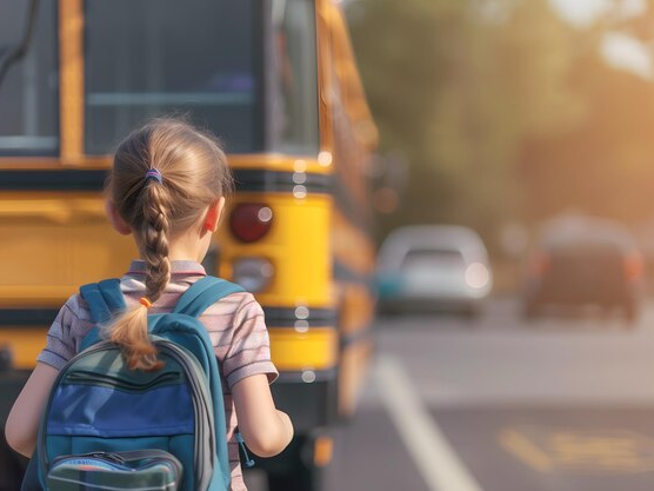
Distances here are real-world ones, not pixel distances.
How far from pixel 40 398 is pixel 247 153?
4448 millimetres

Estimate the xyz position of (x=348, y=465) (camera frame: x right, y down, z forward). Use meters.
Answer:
(0.12, 1.20, 13.08)

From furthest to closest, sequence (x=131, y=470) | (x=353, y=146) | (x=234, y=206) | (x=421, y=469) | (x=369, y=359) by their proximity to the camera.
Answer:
(x=369, y=359) → (x=353, y=146) → (x=421, y=469) → (x=234, y=206) → (x=131, y=470)

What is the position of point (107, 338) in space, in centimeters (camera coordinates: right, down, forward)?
(-39, 17, 431)

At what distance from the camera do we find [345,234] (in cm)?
1249

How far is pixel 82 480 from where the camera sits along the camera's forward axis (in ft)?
13.5

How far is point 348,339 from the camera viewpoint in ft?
42.2

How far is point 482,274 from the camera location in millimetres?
40191

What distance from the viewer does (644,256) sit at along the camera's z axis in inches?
3106

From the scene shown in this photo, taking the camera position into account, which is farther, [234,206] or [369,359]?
[369,359]

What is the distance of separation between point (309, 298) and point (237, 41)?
1.05m

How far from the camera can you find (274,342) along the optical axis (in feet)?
28.1

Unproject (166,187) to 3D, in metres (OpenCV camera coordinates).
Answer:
(-0.30, -0.11, 4.42)

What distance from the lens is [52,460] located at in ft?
13.9

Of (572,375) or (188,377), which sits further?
(572,375)

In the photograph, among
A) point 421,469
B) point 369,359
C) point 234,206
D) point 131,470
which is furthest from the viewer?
point 369,359

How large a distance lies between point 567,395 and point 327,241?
1092cm

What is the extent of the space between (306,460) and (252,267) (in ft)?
4.54

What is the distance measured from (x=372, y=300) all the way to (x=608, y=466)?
28.1ft

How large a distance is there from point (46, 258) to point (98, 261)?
191 mm

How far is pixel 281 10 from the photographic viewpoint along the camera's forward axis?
926 cm

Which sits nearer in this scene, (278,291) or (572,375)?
(278,291)

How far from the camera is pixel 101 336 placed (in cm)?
433
